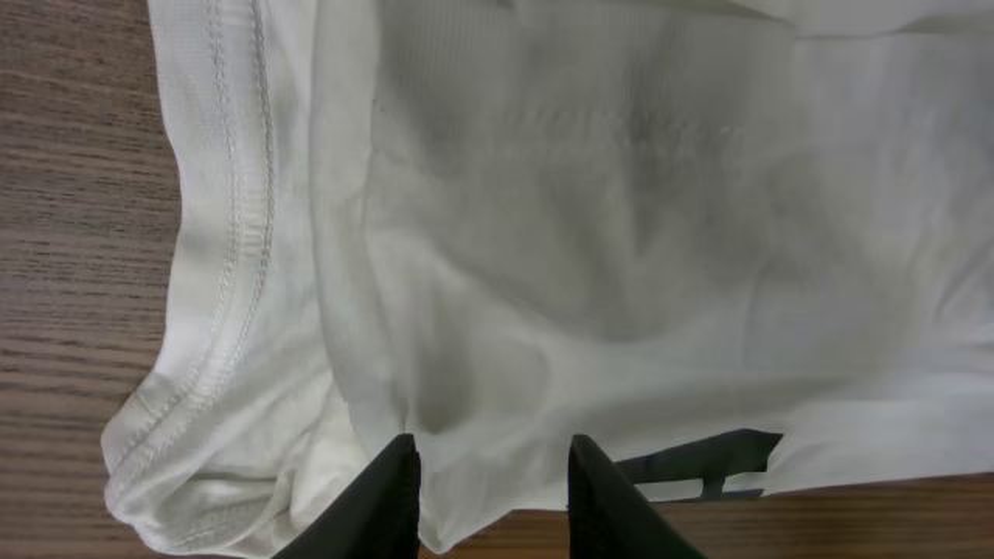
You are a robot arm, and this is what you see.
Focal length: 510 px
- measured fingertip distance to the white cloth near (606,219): 0.074 m
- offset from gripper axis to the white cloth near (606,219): 0.031 m right, then 0.026 m up
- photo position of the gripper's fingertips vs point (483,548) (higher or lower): higher
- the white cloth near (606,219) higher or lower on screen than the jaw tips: higher
